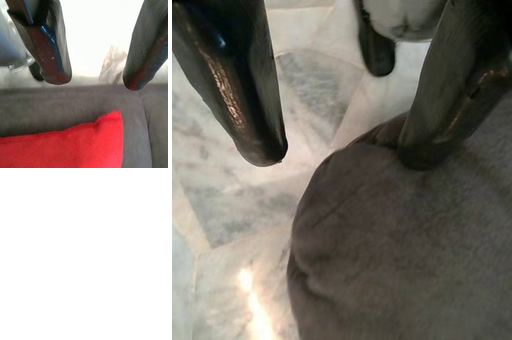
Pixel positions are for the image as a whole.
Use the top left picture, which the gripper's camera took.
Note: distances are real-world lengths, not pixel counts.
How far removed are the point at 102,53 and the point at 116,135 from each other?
0.514 m

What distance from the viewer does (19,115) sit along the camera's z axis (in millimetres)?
255

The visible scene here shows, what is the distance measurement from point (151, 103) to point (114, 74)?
39.3 centimetres

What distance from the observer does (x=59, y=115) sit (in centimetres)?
26.7

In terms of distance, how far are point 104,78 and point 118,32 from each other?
0.238m

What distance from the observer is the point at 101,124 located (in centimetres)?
23.3

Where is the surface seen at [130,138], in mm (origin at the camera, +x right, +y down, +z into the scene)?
(96, 113, 280)

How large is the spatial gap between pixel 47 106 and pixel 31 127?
0.163 ft

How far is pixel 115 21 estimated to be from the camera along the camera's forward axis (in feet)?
2.182

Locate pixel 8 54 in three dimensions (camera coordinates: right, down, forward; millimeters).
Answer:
(-146, -56, 266)

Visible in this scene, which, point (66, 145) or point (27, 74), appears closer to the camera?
point (66, 145)

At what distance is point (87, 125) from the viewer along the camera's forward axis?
0.237 metres

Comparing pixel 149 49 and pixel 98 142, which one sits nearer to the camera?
pixel 149 49

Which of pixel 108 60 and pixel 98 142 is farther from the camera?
pixel 108 60

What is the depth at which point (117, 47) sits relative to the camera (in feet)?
2.258

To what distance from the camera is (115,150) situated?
20.4 centimetres

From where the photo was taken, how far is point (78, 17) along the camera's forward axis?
2.068 feet
